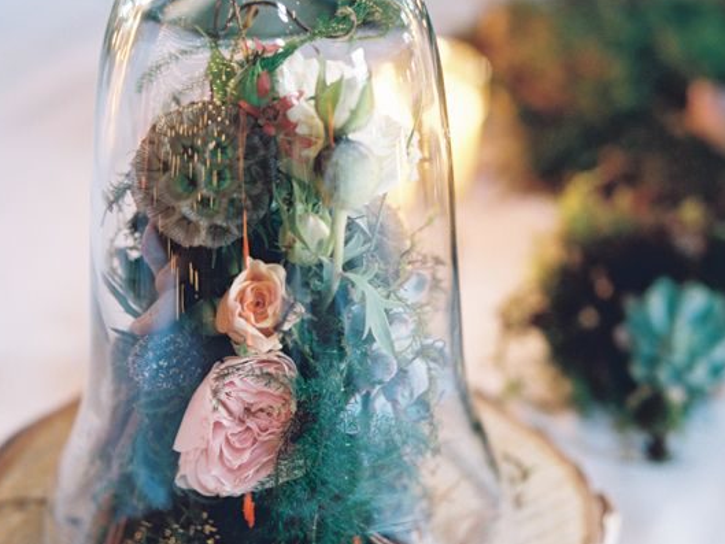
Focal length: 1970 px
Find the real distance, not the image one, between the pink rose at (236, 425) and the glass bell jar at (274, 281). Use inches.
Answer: about 1.5 inches
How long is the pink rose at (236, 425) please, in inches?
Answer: about 1.7 inches
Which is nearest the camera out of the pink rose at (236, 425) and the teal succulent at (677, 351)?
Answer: the pink rose
